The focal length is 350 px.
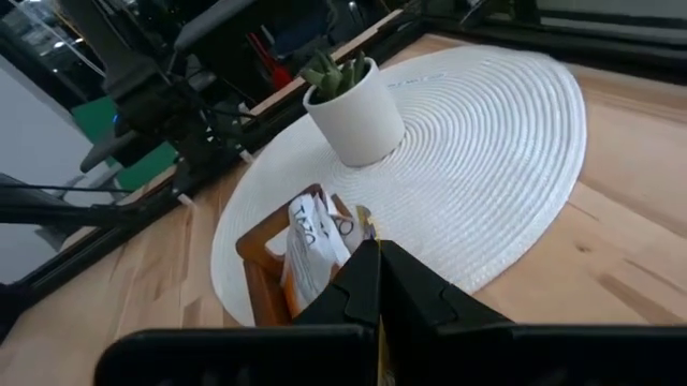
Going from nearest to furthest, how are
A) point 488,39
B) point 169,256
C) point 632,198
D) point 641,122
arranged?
point 632,198, point 641,122, point 488,39, point 169,256

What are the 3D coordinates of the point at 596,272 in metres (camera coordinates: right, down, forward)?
(0.122, 0.039, 0.170)

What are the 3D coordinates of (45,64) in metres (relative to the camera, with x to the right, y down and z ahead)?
(-2.474, -1.053, 2.794)

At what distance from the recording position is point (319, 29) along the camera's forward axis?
2576 millimetres

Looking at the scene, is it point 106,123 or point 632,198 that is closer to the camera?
point 632,198

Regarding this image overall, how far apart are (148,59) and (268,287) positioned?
35.4 cm

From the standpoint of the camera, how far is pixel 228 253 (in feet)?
1.13

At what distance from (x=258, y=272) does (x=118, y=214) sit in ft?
1.27

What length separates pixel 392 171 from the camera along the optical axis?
1.007 feet

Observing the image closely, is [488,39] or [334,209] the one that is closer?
[334,209]

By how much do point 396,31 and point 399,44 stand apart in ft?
0.11

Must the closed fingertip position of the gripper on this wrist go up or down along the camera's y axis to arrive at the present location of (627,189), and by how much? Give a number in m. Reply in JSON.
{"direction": "up", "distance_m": 0.021}

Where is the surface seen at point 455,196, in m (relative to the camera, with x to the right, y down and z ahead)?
(0.076, 0.002, 0.250)

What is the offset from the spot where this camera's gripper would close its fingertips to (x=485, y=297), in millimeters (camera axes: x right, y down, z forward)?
(64, 38, 80)

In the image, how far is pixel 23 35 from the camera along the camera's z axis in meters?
2.71

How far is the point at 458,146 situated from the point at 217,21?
2.131 feet

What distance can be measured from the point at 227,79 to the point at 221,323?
2.036 ft

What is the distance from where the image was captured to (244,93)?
0.79m

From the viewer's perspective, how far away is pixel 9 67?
251.0 centimetres

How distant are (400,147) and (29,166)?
3.14 meters

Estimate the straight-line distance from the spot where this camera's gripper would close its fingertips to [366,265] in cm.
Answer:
2.6

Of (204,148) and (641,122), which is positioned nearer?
(641,122)

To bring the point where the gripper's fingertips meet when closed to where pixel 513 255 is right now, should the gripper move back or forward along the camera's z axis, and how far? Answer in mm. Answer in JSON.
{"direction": "forward", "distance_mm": 88}

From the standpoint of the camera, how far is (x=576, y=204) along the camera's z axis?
0.655 feet

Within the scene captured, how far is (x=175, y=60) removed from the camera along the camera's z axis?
67.4cm

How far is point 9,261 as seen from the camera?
1.81 metres

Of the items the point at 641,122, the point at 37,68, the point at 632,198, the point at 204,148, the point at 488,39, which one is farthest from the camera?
the point at 37,68
